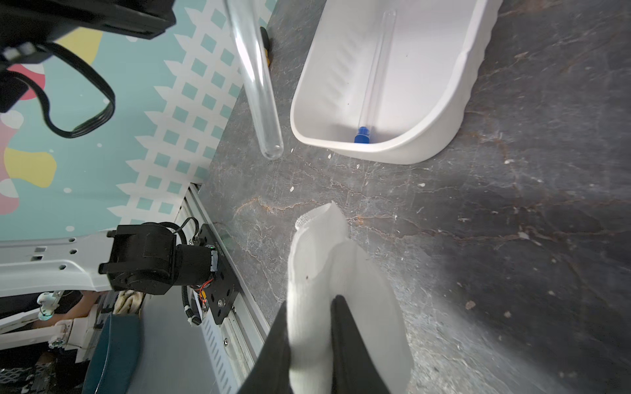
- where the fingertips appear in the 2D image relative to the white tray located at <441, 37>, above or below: below
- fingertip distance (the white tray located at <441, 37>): 0.261 meters
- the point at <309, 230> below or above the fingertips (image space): above
